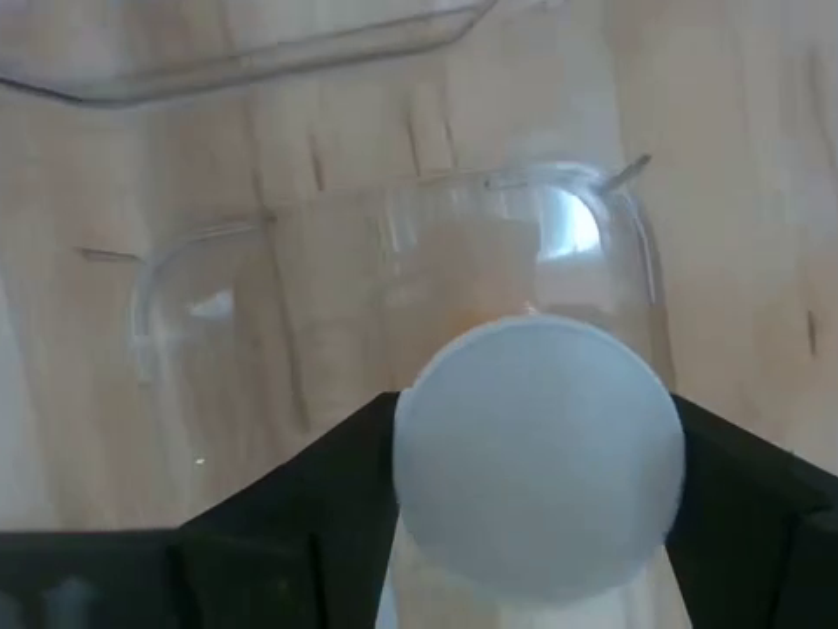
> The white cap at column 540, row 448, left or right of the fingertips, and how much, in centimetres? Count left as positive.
-0.3
